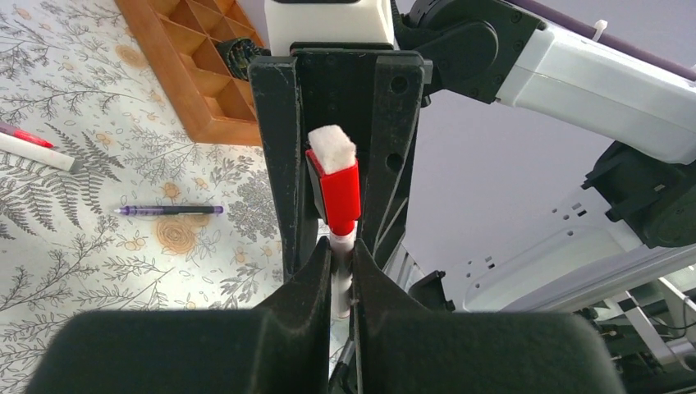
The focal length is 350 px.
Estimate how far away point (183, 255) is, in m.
0.353
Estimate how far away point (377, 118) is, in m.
0.156
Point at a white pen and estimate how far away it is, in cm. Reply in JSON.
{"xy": [13, 145], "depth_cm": 28.0}
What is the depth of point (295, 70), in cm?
15.2
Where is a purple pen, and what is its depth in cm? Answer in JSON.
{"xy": [136, 209], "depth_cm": 33.1}
